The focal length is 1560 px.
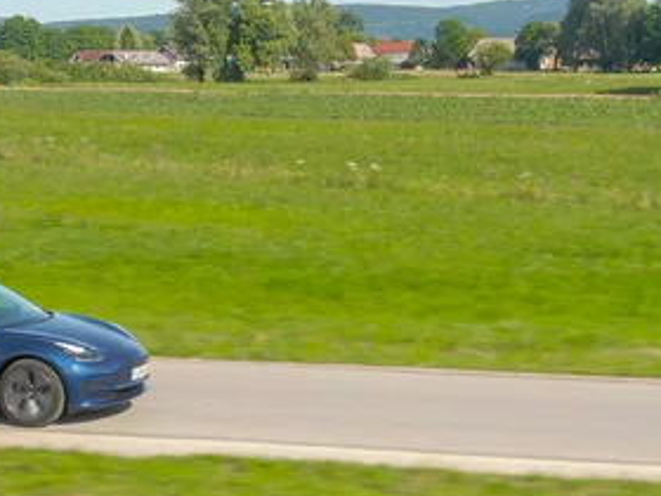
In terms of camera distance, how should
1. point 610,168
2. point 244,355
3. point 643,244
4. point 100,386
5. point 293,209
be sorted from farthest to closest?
point 610,168 > point 293,209 > point 643,244 > point 244,355 > point 100,386

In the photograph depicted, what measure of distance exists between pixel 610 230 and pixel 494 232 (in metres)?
2.07

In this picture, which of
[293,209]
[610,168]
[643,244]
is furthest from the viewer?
[610,168]

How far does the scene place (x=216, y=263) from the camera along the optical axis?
938 inches

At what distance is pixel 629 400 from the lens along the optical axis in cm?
1448

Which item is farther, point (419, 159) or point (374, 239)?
point (419, 159)

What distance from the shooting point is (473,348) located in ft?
56.4

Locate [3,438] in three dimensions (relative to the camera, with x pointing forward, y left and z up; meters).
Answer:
(12.75, 2.70, -1.57)

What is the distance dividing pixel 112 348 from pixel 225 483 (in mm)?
2871

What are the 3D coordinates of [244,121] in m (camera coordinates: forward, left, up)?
(72.01, 3.97, 5.83)

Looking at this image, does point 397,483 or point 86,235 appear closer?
point 397,483

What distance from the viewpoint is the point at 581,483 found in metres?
11.2

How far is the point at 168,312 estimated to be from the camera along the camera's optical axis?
65.1ft

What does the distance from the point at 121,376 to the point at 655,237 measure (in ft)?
50.3

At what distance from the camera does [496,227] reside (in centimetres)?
2824

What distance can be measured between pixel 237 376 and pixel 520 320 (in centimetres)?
553

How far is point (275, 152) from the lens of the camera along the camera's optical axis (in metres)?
51.8

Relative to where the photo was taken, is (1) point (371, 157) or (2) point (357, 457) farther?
(1) point (371, 157)

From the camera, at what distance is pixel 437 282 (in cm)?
2239

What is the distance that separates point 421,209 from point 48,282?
1106 centimetres

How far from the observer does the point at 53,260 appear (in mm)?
23911

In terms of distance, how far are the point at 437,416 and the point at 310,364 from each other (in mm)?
2694

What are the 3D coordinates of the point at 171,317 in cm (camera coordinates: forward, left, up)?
(1927, 197, -86)
